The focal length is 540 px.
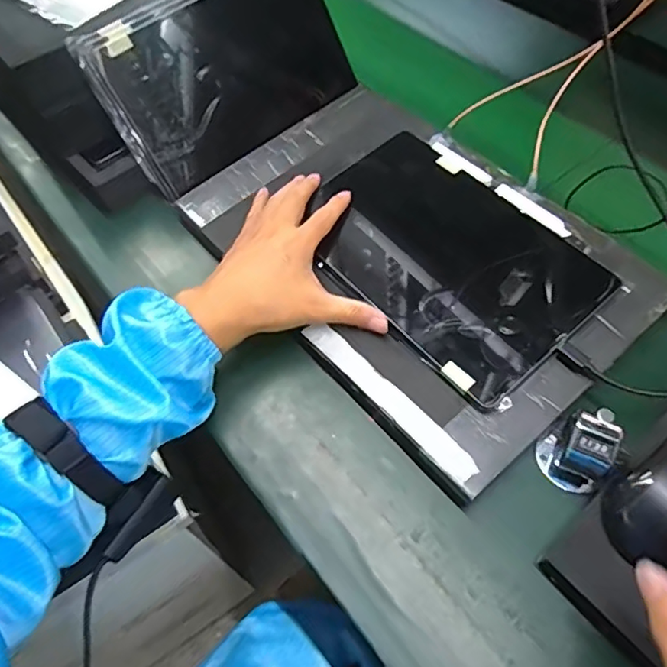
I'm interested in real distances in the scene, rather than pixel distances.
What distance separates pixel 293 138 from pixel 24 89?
26.0cm

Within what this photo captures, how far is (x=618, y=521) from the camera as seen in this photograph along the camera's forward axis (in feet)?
1.182

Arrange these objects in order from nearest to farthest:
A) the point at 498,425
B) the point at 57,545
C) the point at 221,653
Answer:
the point at 57,545 → the point at 498,425 → the point at 221,653

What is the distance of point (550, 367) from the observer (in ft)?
1.376

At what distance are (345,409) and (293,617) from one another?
246 millimetres

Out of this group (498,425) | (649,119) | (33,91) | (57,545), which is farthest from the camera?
(649,119)

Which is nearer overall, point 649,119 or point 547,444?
point 547,444

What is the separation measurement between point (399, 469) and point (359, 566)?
0.074m

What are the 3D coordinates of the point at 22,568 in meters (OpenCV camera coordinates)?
(-0.188, 0.142, 0.329)

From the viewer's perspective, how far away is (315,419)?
437 mm

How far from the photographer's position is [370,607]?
0.370 meters

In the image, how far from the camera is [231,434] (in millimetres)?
435

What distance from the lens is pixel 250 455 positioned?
0.424 metres

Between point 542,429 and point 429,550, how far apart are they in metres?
0.118

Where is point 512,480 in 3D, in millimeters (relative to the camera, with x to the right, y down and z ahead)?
(132, 108, 410)

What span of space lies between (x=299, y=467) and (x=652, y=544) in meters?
0.237

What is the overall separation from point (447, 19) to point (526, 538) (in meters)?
0.935

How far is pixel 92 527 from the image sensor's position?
1.198ft

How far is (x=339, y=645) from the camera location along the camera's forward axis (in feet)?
1.694

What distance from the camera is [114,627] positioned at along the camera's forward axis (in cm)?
66.3

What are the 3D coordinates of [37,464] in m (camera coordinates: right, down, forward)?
(-0.187, 0.082, 0.340)

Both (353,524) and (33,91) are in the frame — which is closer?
(353,524)

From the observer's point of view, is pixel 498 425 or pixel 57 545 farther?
pixel 498 425
